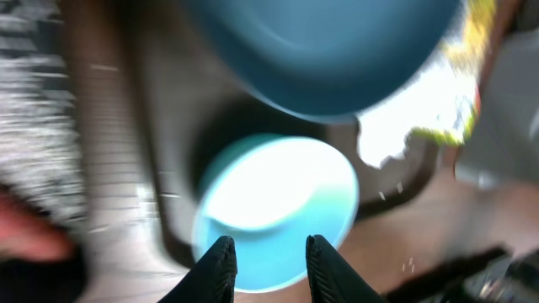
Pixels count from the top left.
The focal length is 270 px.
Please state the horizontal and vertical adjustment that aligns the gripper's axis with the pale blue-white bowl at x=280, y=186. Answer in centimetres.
right: 1 / down: 5
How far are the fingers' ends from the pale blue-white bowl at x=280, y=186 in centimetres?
13
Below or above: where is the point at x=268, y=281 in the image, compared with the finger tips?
below
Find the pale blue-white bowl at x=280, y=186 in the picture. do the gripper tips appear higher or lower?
lower
